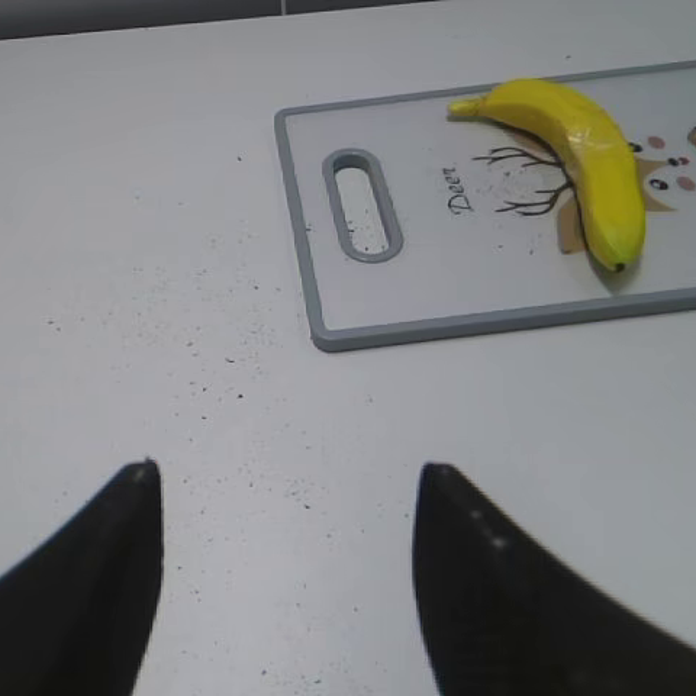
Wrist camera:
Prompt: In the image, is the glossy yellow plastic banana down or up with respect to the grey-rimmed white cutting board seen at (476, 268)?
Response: up

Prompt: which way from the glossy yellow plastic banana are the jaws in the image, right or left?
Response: left

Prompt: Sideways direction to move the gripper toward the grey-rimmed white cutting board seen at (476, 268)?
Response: right

